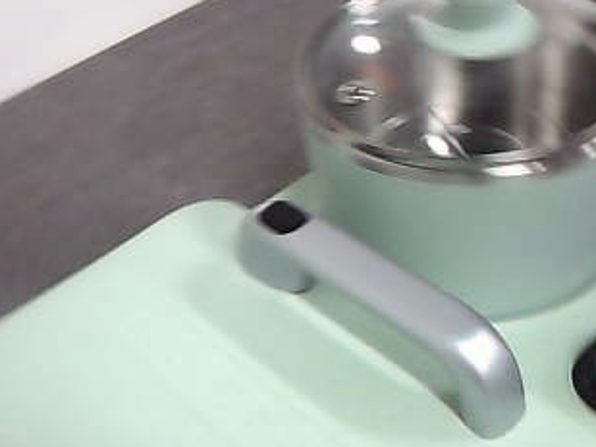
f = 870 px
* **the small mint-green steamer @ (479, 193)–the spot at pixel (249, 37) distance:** 43.3 cm
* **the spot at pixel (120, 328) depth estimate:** 38.1 cm
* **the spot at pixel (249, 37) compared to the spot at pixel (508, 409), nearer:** the spot at pixel (508, 409)
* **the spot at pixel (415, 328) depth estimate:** 31.1 cm
